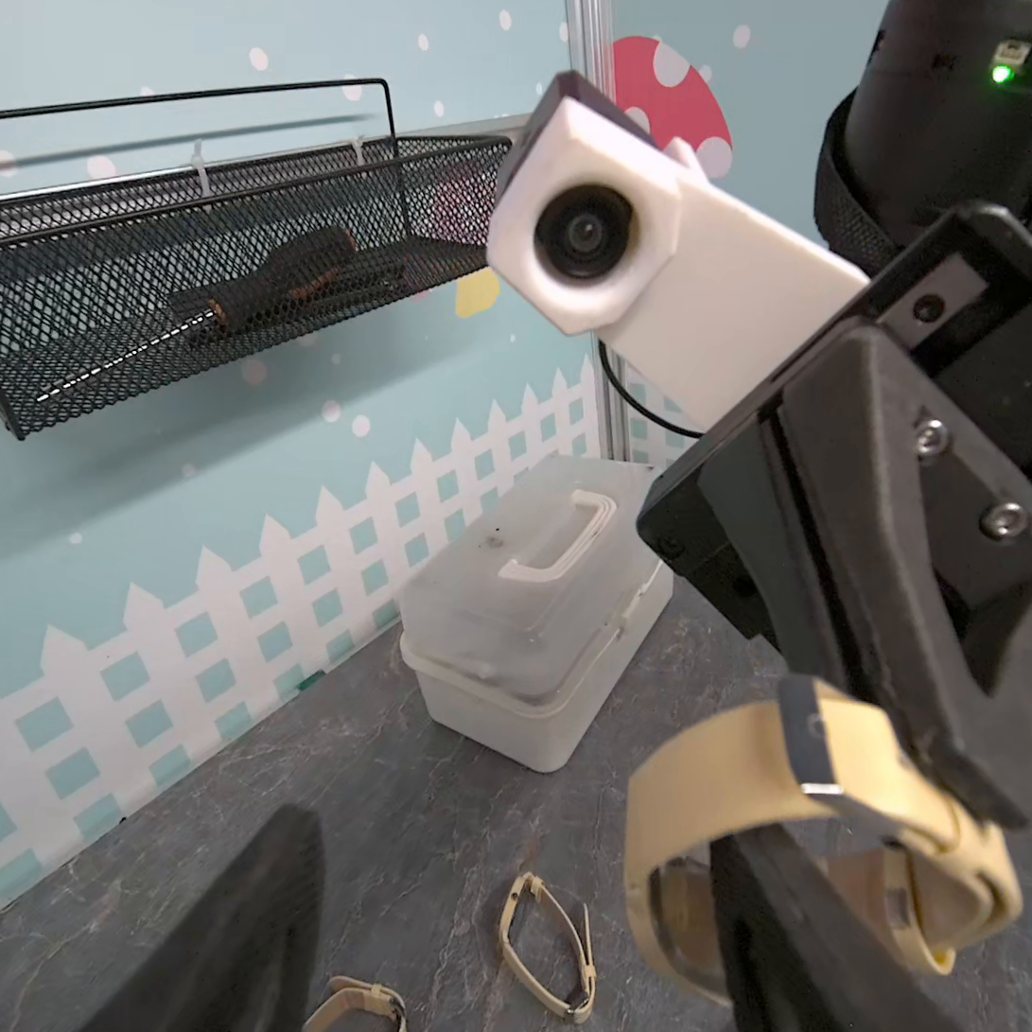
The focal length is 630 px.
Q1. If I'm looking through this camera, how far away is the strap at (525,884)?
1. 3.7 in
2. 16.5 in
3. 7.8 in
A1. 2

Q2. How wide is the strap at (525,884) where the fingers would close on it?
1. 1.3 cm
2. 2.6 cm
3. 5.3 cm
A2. 3

